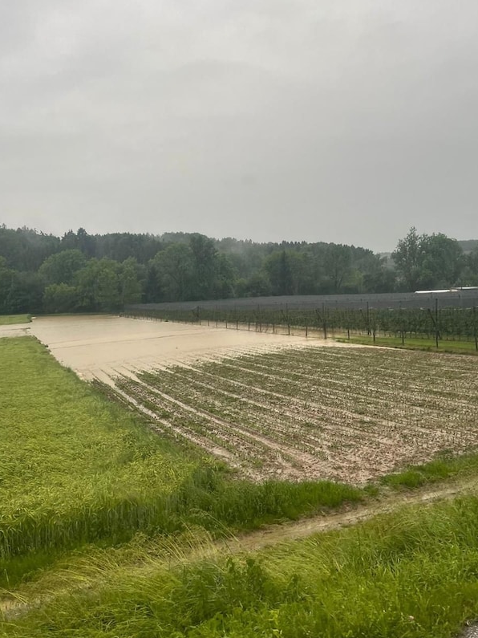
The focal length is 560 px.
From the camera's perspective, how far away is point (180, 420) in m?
15.2

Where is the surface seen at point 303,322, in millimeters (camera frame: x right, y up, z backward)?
(5630, -303, -49120)

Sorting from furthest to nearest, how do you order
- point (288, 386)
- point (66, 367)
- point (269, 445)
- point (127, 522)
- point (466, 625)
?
1. point (66, 367)
2. point (288, 386)
3. point (269, 445)
4. point (127, 522)
5. point (466, 625)

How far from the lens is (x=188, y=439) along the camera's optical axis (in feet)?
43.0

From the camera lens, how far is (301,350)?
32.3 meters

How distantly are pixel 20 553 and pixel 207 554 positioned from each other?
2795 millimetres

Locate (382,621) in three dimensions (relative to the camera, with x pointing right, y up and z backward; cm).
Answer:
(101, -212, -403)

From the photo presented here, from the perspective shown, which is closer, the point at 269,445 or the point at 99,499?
the point at 99,499

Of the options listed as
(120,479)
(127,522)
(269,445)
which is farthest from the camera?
(269,445)

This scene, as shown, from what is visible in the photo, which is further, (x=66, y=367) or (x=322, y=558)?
(x=66, y=367)

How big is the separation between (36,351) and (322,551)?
35829 mm

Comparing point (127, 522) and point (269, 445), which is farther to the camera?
point (269, 445)

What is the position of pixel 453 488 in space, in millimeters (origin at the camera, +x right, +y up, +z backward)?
(3226, -2549, -8598)

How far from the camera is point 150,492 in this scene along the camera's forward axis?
8.57m

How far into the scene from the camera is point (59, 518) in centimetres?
767

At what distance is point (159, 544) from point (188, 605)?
7.27 feet

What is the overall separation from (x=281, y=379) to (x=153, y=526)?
14522mm

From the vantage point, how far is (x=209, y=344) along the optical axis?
131ft

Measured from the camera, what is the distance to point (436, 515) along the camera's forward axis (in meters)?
6.24

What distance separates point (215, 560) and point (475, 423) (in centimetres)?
950

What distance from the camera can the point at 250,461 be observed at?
10910mm

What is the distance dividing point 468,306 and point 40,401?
33.1 meters

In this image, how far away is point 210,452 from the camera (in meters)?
11.8
